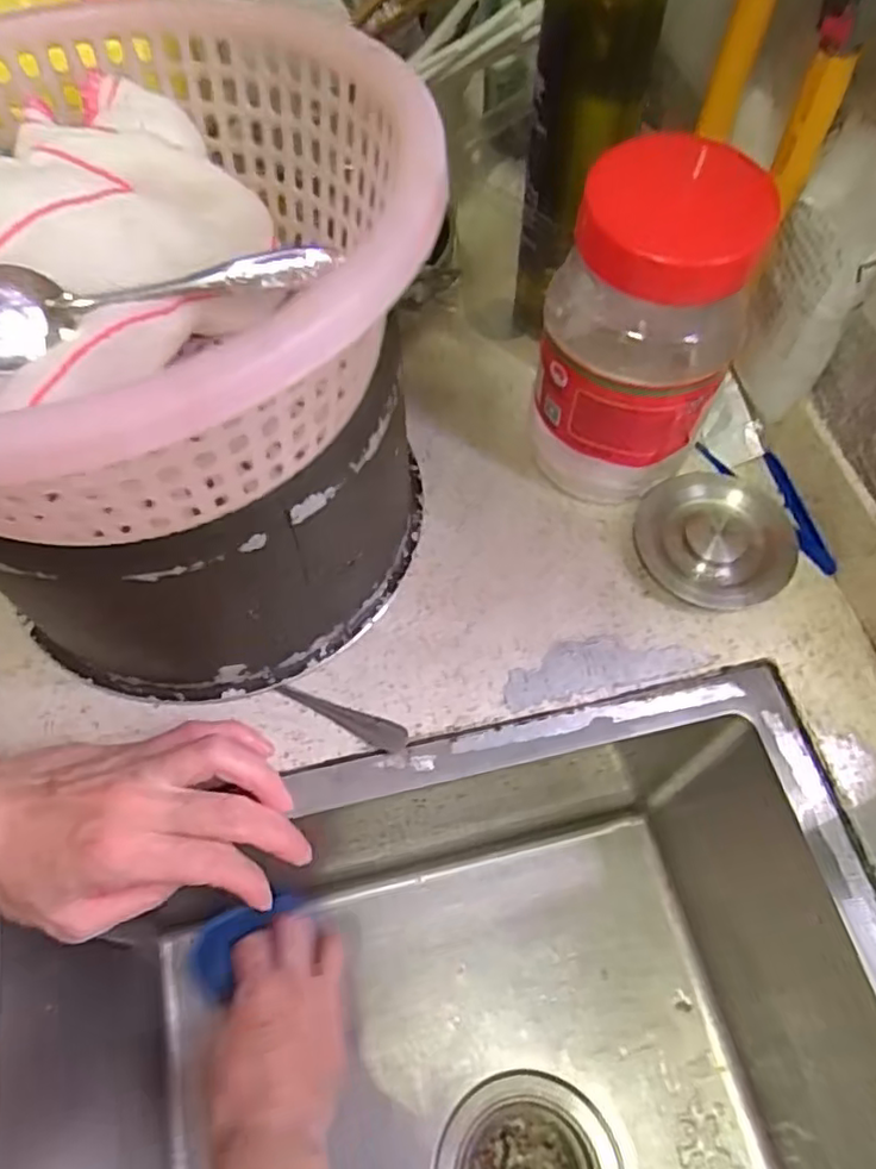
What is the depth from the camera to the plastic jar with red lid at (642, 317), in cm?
37.8
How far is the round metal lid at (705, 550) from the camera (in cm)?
40.3
